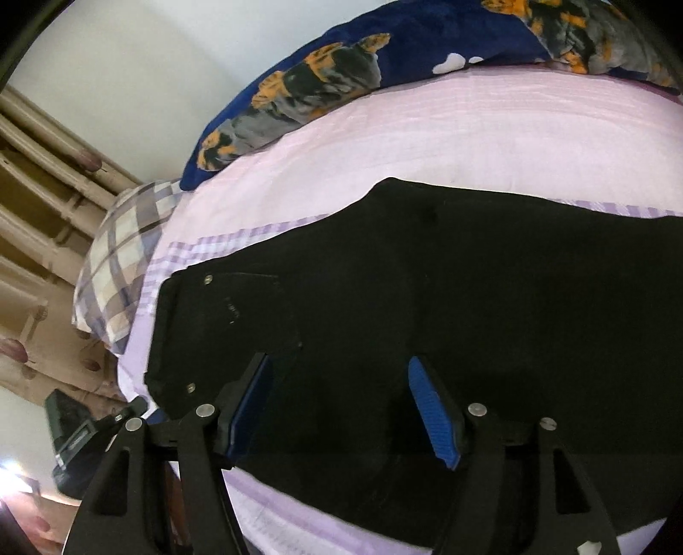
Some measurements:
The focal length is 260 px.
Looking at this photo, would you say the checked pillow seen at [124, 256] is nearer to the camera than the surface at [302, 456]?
No

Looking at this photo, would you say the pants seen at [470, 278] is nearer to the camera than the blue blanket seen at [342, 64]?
Yes

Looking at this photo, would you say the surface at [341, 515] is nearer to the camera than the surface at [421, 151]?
Yes

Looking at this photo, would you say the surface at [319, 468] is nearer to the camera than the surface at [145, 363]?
Yes

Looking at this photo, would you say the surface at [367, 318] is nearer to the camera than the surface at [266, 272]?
Yes

